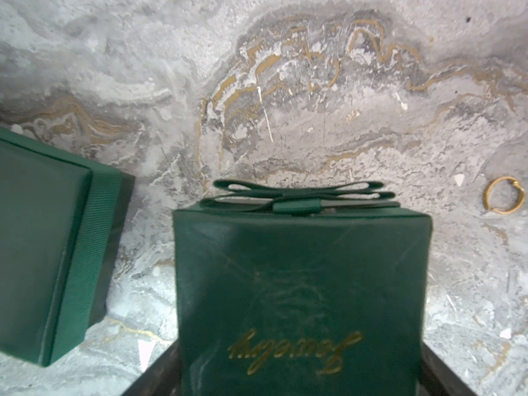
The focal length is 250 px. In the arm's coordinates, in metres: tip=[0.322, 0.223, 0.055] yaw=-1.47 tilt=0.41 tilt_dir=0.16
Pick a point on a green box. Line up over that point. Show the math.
Green box: pixel (47, 201)
Where the gripper would land: (303, 300)
Error right in the image ≈ -0.105 m
Error up in the image ≈ 0.053 m
Image right, in the arm's axes = (cos(yaw), sin(yaw)) = (cos(-1.47), sin(-1.47)) = (0.101, -0.995)
Image up, in the arm's axes = (-sin(yaw), cos(yaw)) = (0.995, 0.101)
Move = error right × image right + error up × image up = -0.105 × (0.101, -0.995) + 0.053 × (0.995, 0.101) = (0.042, 0.110) m
Target = tip + move = (0.322, 0.223) + (0.042, 0.110) = (0.364, 0.333) m
Length of the move = √(0.042² + 0.110²) = 0.118 m
Lined up before moving (within 0.02 m)? 0.118 ≥ 0.02, so no
